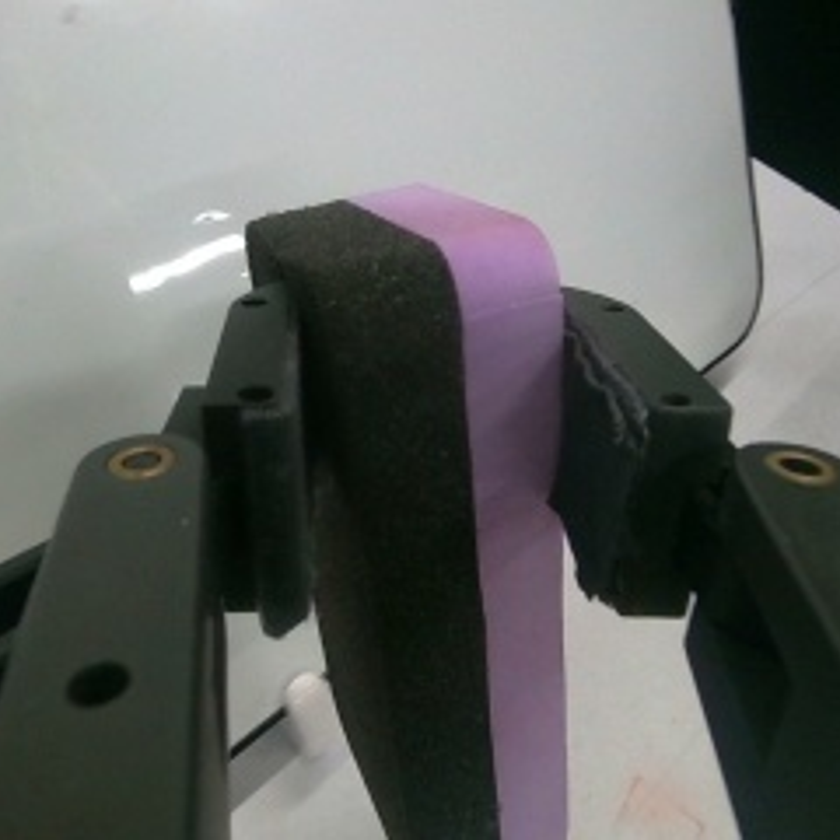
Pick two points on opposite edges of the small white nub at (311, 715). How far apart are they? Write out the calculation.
Real size ≈ 2.4 cm
Edge pixels: (301, 673), (322, 755)
Size in pixels = √((322 − 301)² + (755 − 673)²) = 85 px
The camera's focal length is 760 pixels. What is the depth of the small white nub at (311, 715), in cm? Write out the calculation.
Distance = focal length × real size / size in pixels = 760 × 2.4 / 85 = 21.5 cm
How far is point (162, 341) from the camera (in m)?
0.171
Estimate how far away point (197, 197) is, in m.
0.173
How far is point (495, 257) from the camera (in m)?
0.097
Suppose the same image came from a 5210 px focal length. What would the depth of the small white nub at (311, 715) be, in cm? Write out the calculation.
Distance = focal length × real size / size in pixels = 5210 × 2.4 / 85 = 147.1 cm
